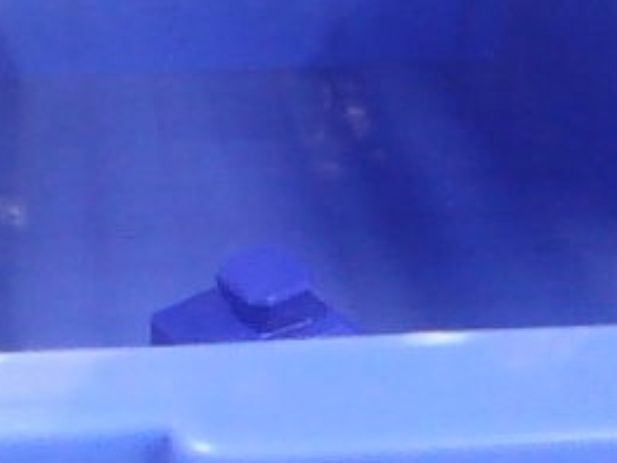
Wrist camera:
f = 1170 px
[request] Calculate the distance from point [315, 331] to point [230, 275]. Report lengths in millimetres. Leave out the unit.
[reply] 29
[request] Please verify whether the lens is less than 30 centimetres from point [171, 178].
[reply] no
